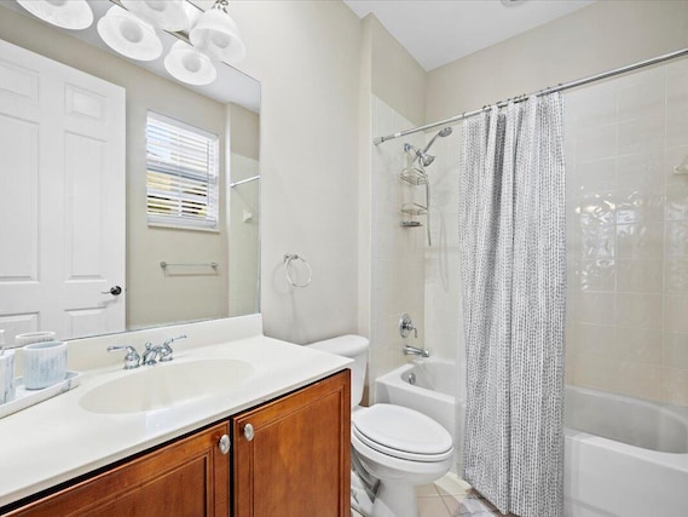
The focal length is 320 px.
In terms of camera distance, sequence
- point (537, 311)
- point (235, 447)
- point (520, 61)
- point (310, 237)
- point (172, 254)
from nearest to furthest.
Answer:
1. point (235, 447)
2. point (172, 254)
3. point (537, 311)
4. point (310, 237)
5. point (520, 61)

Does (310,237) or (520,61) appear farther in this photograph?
(520,61)

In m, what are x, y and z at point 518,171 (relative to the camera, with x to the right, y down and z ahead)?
(0.82, -0.41, 1.51)

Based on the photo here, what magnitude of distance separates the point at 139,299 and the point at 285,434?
2.19 feet

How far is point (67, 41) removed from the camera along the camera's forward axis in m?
0.92

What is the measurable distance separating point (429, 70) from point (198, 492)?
2.91m

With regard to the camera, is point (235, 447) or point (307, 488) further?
point (307, 488)

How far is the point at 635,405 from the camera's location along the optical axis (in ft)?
5.62

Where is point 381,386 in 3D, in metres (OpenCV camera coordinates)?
(0.23, 0.78, 1.94)

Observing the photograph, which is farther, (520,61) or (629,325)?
(520,61)

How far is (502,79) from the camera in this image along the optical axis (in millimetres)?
2229

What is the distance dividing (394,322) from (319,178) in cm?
107

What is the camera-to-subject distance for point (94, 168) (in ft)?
3.16

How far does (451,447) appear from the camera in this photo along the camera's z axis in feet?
4.40

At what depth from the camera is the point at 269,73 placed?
4.82ft

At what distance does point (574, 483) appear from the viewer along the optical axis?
1.38 metres

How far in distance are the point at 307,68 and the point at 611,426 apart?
8.31 ft

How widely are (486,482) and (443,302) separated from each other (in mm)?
1129

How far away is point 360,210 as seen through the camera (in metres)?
2.01

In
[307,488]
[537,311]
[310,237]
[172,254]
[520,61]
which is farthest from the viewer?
[520,61]

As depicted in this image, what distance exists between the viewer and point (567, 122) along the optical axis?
1.97 metres

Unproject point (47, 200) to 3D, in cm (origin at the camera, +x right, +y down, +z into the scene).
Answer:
(-82, -16, 87)

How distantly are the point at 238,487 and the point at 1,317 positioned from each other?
0.75 meters
